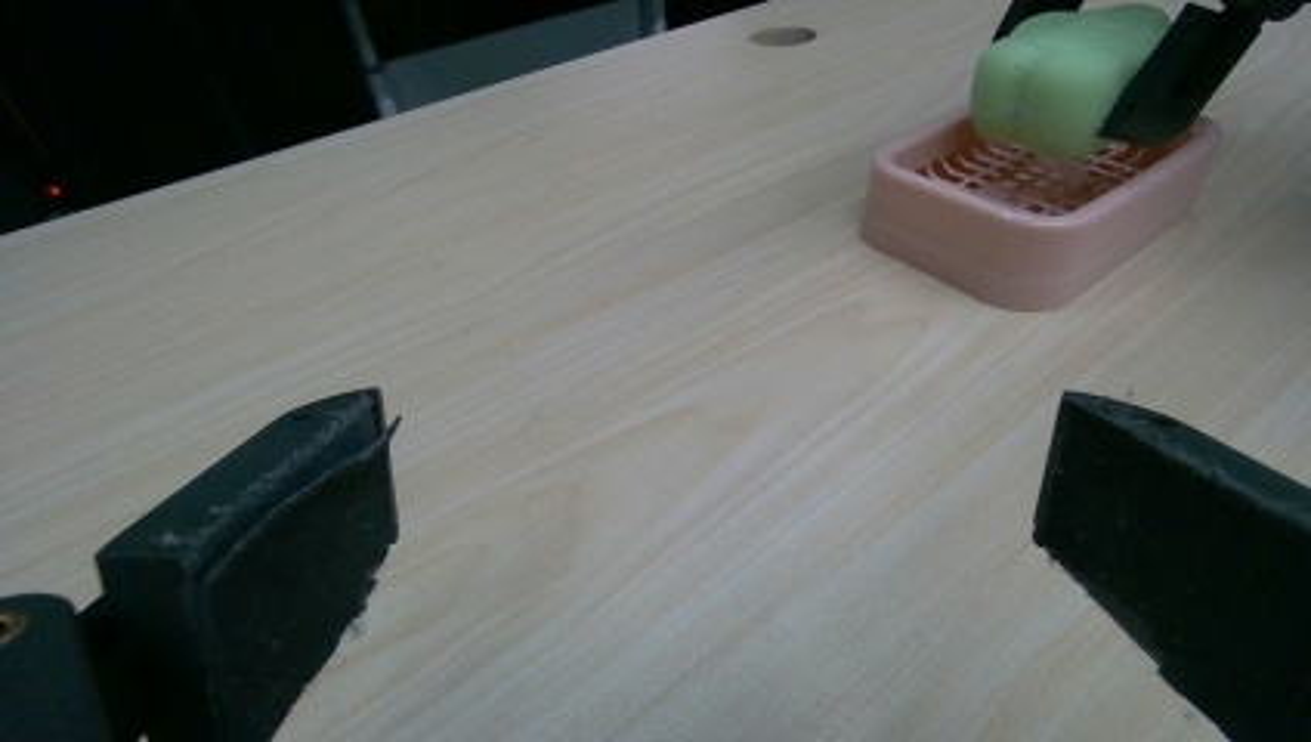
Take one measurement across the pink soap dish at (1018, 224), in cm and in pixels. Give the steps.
True span ≈ 12.6 cm
Edges: (867, 211), (1185, 215)
Span in pixels = √((1185 − 867)² + (215 − 211)²) = 318 px
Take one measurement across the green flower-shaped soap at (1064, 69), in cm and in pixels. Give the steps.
True span ≈ 4.3 cm
Edges: (1006, 37), (1114, 97)
Span in pixels = √((1114 − 1006)² + (97 − 37)²) = 124 px
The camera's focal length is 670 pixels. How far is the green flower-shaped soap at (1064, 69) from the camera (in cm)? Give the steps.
Depth = focal length × true span / span in pixels = 670 × 4.3 / 124 = 23.2 cm
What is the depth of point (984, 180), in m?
0.266
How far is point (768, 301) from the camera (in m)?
0.255
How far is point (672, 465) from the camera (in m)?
0.201
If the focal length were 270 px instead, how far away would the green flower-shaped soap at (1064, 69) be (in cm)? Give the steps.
Depth = focal length × true span / span in pixels = 270 × 4.3 / 124 = 9.4 cm
